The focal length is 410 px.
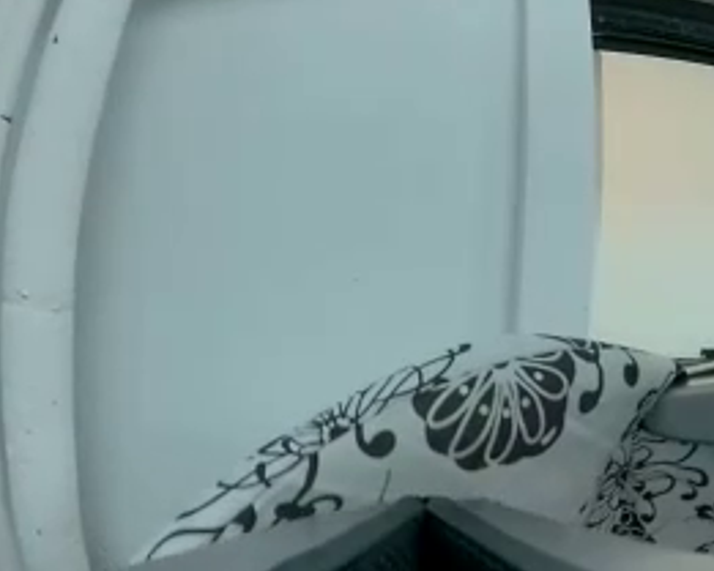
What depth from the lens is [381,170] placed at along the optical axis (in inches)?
22.08

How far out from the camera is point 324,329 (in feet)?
1.895

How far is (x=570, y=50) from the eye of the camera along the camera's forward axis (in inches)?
19.02

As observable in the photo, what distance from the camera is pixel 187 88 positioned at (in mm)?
645

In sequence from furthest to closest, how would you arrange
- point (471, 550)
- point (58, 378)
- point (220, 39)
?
point (220, 39) > point (58, 378) > point (471, 550)

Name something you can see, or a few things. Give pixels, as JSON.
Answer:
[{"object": "fabric", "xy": [501, 427]}]

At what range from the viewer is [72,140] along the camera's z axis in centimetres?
44.4

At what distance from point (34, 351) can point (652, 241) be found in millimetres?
1091

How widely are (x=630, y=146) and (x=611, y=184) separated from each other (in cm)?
10.5

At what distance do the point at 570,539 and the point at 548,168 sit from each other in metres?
0.512

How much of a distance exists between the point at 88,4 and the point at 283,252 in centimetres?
42.0

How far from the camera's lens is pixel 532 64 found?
19.57 inches

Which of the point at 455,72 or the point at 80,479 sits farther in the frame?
the point at 80,479

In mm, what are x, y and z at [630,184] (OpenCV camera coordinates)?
(595, -229, 774)

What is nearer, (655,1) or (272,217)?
(272,217)

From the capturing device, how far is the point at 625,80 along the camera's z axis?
2.527 ft

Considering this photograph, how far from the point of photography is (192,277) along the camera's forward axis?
63.2cm

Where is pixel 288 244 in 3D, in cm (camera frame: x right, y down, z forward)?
(-9.9, -5.9, 59.3)
